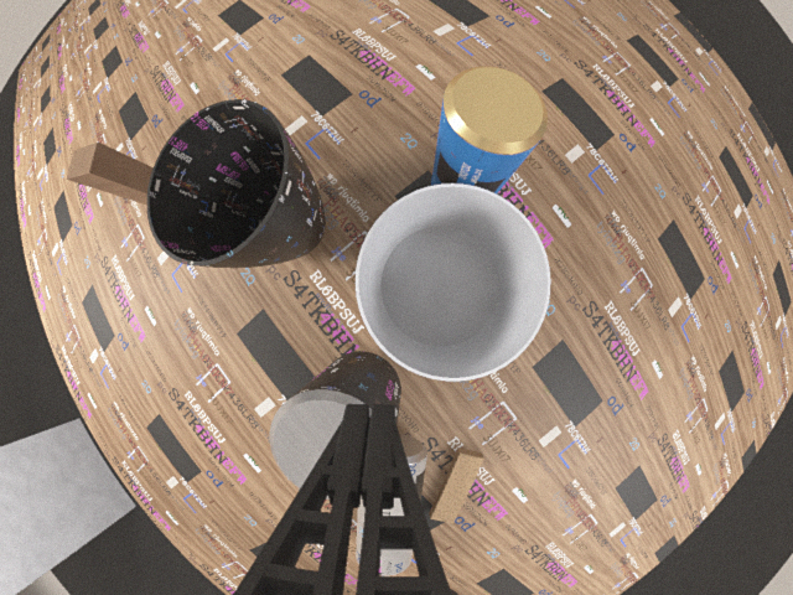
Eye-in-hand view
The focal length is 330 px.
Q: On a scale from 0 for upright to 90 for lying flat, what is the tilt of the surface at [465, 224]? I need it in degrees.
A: 3
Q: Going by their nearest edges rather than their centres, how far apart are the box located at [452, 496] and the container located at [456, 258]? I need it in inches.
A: 4
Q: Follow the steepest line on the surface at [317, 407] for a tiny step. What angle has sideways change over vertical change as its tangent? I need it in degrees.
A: 89
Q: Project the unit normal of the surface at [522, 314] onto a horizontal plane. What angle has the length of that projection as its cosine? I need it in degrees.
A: 1
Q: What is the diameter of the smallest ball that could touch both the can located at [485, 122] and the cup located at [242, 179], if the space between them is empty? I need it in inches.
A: 3
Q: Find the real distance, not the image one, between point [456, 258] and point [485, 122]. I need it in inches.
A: 5
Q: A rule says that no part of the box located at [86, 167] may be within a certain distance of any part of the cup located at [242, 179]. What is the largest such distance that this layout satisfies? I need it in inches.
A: 3
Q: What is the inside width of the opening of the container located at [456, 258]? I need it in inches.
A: 4
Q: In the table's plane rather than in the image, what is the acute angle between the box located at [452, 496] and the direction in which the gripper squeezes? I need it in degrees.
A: 73
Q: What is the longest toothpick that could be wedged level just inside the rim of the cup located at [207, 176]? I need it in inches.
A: 3
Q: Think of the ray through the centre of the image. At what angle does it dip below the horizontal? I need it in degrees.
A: 87
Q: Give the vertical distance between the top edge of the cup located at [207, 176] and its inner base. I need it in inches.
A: 5
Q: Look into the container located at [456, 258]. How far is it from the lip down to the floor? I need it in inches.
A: 4
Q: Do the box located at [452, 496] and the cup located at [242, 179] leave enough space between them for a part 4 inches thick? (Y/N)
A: Y
